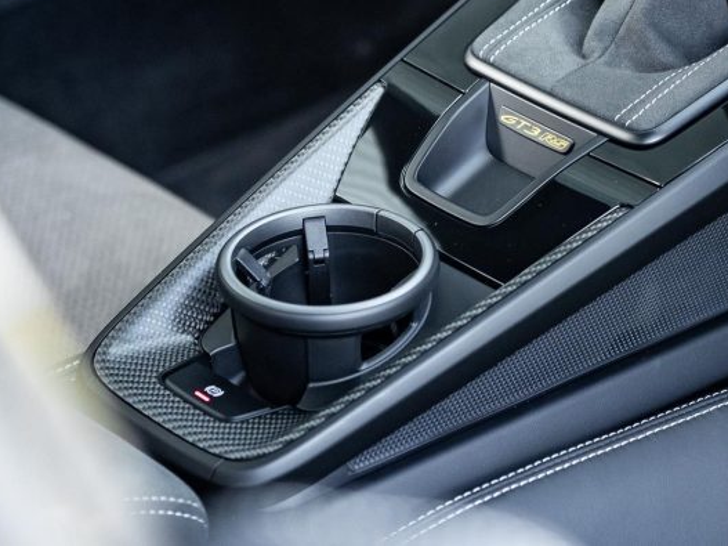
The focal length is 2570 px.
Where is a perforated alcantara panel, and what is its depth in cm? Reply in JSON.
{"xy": [638, 310], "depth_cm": 108.1}
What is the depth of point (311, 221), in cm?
106.4
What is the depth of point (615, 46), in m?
1.139
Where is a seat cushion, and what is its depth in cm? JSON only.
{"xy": [71, 206], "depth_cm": 125.2}
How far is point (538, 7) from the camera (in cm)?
117.5
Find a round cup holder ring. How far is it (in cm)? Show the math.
Pixel: (325, 296)
Edge pixels: (236, 342), (433, 239)
Size in the image = sqrt((433 - 236)^2 + (342 - 239)^2) = 222 px
True size ≈ 9.1 cm
Distance from the camera = focal length * true size / size in the image = 2570 * 9.1 / 222 = 105.3 cm
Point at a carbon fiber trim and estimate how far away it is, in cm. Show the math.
Pixel: (199, 306)
Edge pixels: (118, 394), (619, 208)
Size in the image = sqrt((619 - 118)^2 + (394 - 208)^2) = 534 px
True size ≈ 22.5 cm
Distance from the camera = focal length * true size / size in the image = 2570 * 22.5 / 534 = 108.3 cm
